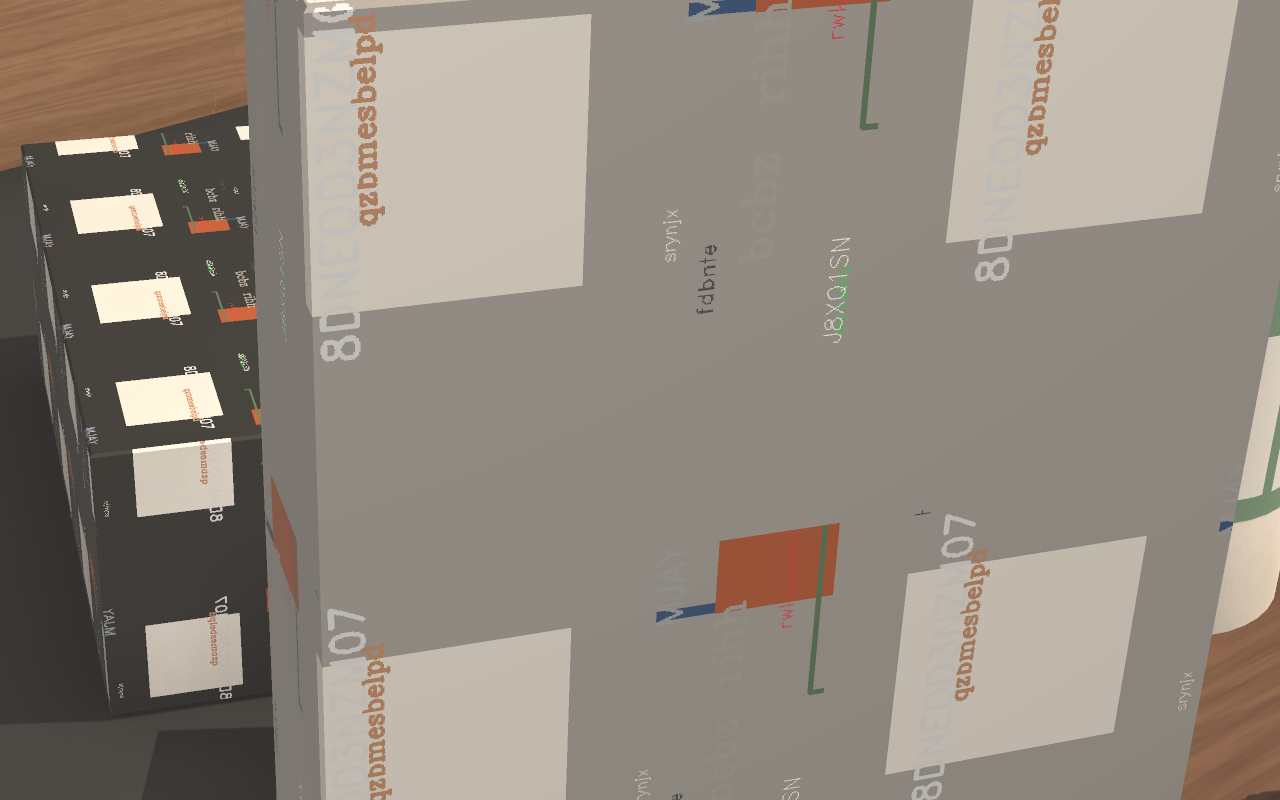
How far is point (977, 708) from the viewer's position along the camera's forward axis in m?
0.514

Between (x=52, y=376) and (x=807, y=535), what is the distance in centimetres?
37.6

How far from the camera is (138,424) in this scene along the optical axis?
65.6 cm

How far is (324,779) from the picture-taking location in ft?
1.537

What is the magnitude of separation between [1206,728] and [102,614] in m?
0.311

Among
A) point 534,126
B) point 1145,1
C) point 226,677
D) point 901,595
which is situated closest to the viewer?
point 534,126

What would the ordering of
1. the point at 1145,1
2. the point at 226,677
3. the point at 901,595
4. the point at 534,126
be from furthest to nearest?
1. the point at 226,677
2. the point at 901,595
3. the point at 1145,1
4. the point at 534,126

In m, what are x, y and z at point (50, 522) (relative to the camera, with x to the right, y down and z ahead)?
(-0.184, 0.038, 0.770)

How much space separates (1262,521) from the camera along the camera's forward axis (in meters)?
0.726

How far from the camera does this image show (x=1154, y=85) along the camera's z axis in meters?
0.451

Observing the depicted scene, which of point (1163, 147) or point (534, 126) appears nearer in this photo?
point (534, 126)

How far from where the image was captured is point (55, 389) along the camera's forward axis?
77.1 cm

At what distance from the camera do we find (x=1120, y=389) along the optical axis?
484mm

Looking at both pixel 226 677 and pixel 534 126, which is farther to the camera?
pixel 226 677

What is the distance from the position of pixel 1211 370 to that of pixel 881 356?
0.243 ft

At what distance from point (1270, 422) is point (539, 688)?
31.1 centimetres

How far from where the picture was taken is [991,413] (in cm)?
47.6

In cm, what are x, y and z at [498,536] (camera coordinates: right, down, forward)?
(-2.6, 2.5, 45.3)

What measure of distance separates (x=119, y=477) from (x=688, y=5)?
0.949 ft

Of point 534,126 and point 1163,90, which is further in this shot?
point 1163,90

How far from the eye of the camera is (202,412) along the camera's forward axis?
2.175 ft

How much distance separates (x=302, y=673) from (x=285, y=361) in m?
0.066

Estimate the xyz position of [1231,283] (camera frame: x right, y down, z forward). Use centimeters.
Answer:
(11.5, -2.3, 48.0)
